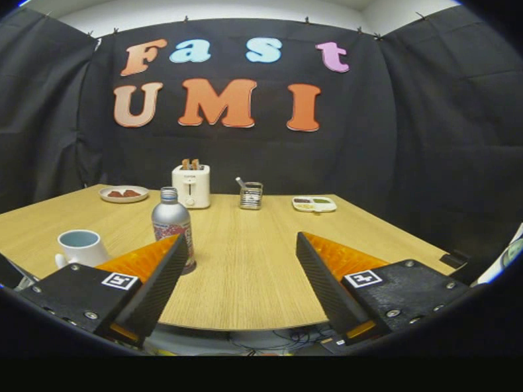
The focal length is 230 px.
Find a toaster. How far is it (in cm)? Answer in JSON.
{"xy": [191, 185], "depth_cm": 66.2}
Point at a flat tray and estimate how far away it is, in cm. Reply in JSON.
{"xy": [314, 204], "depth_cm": 73.3}
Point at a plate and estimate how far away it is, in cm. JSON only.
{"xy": [124, 194], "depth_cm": 74.9}
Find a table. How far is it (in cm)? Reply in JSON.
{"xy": [243, 273], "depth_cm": 29.9}
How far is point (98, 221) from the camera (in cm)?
46.9
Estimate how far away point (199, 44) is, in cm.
96.8
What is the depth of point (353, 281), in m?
0.07
